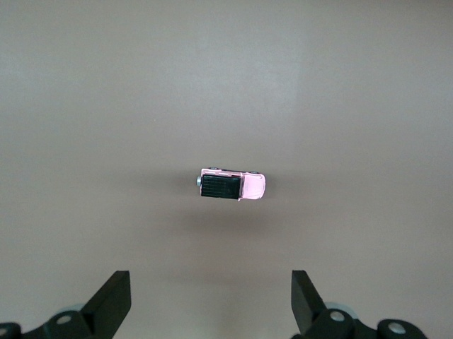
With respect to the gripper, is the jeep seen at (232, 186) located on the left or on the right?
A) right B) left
A
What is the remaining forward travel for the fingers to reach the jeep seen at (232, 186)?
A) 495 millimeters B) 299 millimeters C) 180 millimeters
B
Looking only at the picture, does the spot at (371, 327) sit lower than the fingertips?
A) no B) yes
B
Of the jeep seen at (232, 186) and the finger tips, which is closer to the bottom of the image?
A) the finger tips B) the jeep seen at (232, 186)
A
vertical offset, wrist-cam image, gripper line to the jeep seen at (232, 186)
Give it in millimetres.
up 13 millimeters
